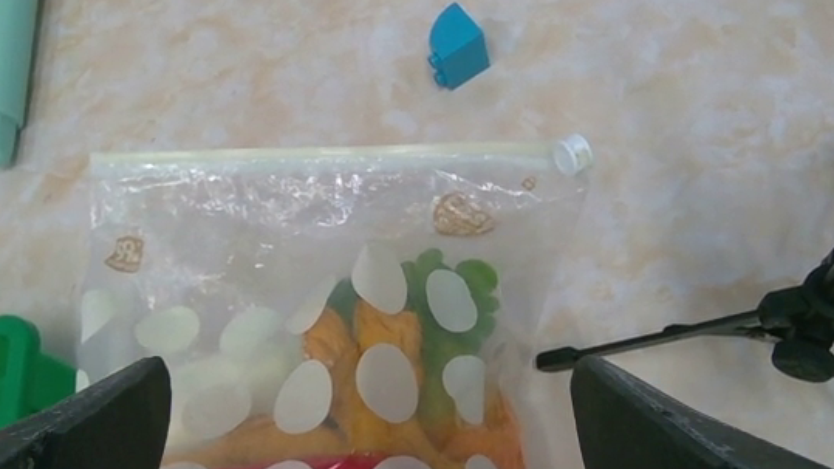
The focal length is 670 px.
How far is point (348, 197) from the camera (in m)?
0.329
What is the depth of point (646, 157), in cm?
36.7
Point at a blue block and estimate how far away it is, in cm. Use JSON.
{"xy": [458, 51], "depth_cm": 39.0}
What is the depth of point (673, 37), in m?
0.390
